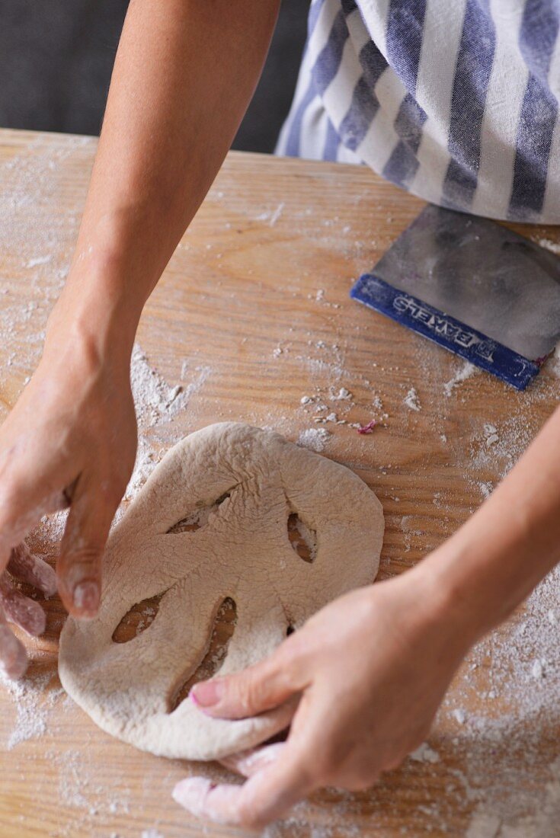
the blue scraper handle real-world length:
11.7 cm.
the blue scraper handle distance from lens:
71.4 cm.
